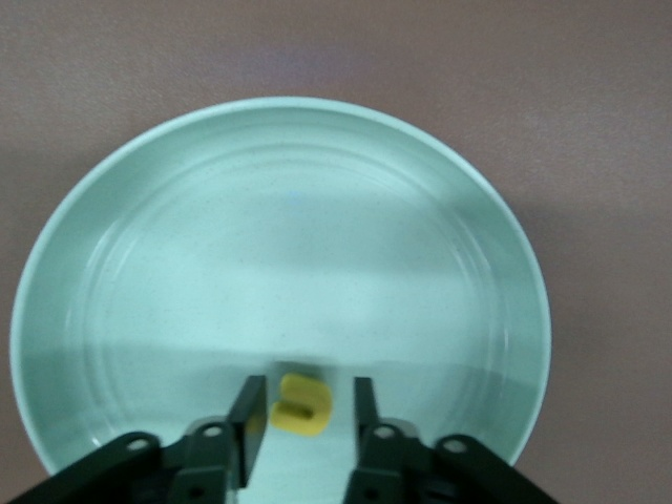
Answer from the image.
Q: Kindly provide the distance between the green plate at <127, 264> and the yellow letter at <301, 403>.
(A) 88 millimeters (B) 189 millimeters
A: A
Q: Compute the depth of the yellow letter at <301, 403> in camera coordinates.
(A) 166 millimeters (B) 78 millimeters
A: A
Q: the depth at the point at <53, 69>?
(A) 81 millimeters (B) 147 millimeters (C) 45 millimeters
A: B
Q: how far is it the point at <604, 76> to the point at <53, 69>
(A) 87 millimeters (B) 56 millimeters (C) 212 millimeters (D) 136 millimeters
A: C
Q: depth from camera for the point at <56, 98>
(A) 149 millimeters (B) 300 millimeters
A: A
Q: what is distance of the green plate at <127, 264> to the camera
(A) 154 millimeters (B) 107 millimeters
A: A
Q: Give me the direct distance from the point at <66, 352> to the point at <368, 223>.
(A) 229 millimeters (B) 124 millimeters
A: B
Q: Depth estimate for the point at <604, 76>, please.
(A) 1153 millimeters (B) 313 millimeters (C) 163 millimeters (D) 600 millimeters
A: C
